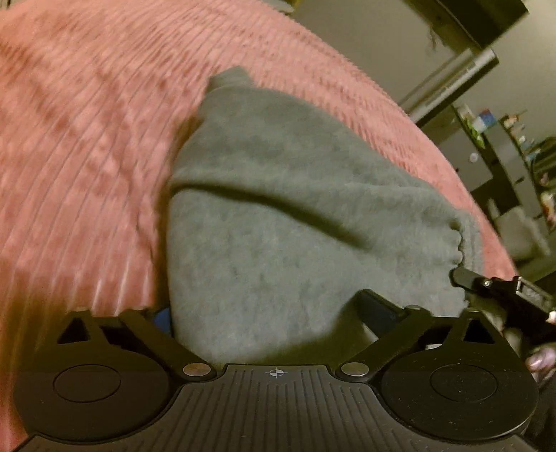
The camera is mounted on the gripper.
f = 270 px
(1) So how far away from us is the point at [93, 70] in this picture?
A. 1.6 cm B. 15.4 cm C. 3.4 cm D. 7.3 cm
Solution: B
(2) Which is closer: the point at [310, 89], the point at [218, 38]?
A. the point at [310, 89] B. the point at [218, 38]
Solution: B
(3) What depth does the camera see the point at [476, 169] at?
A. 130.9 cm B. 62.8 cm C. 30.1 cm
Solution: A
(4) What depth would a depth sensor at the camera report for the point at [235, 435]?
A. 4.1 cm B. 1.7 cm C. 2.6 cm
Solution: A
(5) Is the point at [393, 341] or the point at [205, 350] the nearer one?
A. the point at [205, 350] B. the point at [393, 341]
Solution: B
